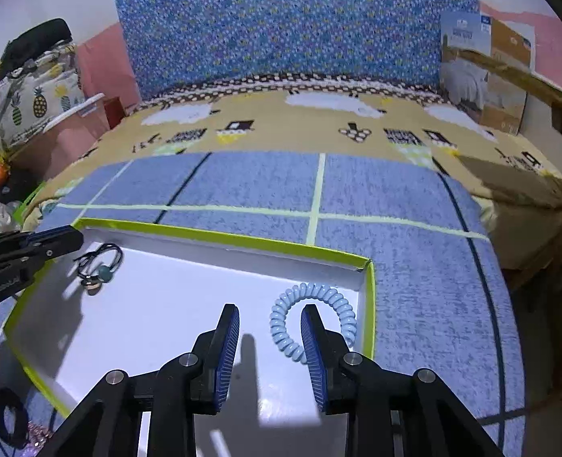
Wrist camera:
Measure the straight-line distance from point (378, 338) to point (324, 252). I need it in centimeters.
about 6.5 cm
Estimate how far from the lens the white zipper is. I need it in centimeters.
no white zipper in this image
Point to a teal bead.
(103, 267)
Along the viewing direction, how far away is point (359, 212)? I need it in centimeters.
about 22.2 cm
